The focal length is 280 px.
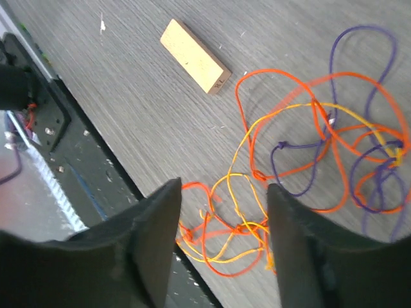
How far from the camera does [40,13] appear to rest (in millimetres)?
403

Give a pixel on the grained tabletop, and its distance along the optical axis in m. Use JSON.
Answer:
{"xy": [115, 108], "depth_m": 0.328}

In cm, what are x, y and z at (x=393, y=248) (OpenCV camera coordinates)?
(2.3, 1.2, 3.2)

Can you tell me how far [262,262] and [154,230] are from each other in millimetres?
176

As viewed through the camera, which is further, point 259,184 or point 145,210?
point 259,184

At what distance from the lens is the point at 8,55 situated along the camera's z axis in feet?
1.438

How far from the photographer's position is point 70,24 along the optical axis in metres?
0.364

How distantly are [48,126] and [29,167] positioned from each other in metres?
0.100

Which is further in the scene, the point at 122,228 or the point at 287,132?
the point at 287,132

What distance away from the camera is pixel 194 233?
27.5 cm

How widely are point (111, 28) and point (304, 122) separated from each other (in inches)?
9.65

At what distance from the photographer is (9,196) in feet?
1.650

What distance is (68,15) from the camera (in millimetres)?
366

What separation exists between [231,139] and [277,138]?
4.2 centimetres

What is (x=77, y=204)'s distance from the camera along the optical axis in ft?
1.254

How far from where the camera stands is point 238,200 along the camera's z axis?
243mm

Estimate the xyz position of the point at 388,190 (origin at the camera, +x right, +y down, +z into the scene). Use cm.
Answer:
(12.3, 2.4, 17.5)

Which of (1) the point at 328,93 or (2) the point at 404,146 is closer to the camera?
(2) the point at 404,146
